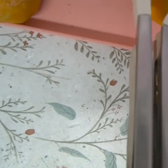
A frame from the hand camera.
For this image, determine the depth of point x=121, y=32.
16.5 cm
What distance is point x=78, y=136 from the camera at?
18.9 cm
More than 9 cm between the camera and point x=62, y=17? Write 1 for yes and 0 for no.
1
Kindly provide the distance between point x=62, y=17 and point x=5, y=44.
5.4 cm
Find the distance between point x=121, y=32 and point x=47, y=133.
11.1 cm
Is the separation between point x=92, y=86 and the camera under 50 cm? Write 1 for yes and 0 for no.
1
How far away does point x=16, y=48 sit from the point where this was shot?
19.3 cm
